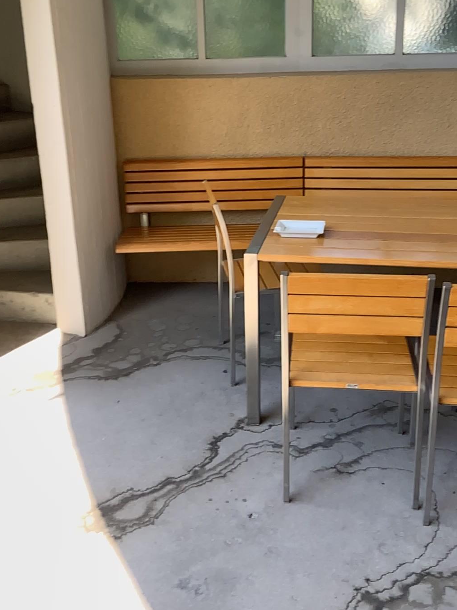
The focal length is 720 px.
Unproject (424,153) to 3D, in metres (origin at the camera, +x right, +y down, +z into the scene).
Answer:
(1.11, -0.86, 4.00)

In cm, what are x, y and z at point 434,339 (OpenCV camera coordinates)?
(61, 10, 214)

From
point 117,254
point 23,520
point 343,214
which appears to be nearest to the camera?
point 23,520

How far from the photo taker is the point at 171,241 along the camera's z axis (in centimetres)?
391

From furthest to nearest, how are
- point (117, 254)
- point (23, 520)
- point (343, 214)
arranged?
point (117, 254) > point (343, 214) > point (23, 520)

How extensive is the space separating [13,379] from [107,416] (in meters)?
0.58

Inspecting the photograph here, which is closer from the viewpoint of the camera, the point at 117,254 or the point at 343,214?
the point at 343,214

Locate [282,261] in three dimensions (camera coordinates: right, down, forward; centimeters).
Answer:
(17, -14, 230)

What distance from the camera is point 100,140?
376 cm

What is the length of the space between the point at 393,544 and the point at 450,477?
1.36 ft

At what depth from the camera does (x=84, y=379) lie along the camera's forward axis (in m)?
3.35

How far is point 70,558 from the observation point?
229 centimetres

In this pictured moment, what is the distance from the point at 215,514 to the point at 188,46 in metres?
2.76

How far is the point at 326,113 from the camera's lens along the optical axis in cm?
404

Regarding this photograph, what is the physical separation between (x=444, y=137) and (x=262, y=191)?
1.07m

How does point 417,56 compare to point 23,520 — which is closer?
point 23,520

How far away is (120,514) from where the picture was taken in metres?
2.47

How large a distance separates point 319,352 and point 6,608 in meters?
1.18

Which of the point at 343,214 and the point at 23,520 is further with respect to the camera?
the point at 343,214

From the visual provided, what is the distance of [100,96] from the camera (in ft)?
12.2

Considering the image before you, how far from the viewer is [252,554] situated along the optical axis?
227 cm

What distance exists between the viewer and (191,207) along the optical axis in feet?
13.8

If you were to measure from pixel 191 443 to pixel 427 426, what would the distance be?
978 mm
